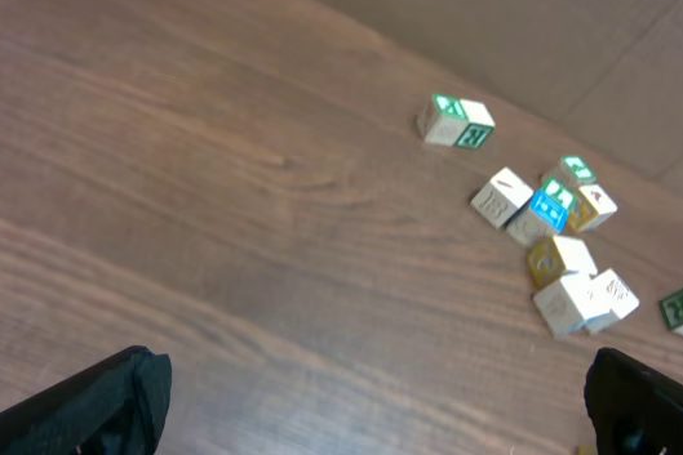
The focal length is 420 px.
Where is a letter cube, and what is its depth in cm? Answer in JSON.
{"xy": [506, 192], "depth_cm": 31.8}
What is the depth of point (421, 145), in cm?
36.4
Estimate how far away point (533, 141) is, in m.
0.450
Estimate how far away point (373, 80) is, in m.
0.402
